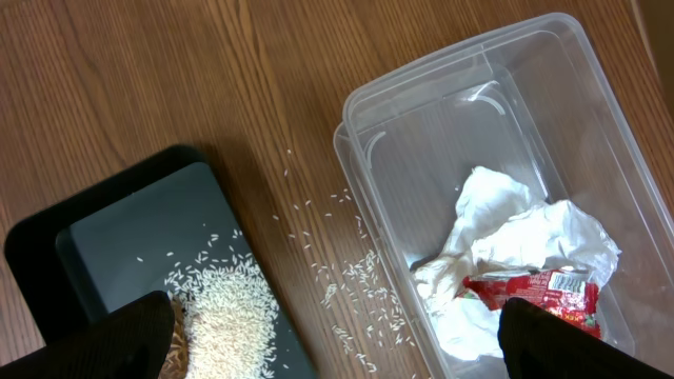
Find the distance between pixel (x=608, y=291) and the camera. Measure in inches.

12.8 in from the camera.

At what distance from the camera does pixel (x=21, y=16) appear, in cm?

Pixel (x=21, y=16) sits about 33.9 cm away.

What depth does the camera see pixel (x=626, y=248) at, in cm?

That's 28.2 cm.

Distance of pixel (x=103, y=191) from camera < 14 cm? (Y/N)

N

